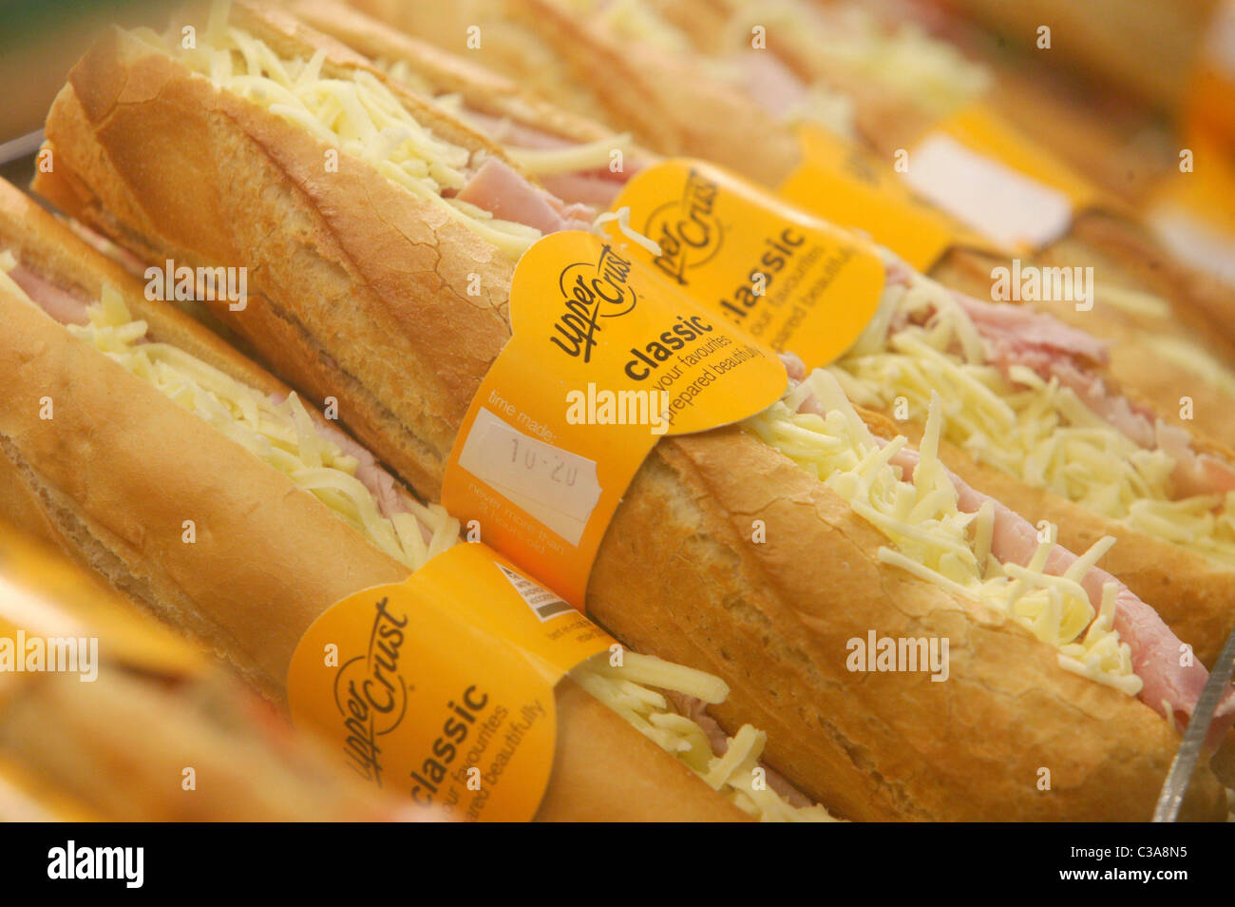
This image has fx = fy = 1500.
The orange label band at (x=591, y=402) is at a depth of 27.9 centimetres.
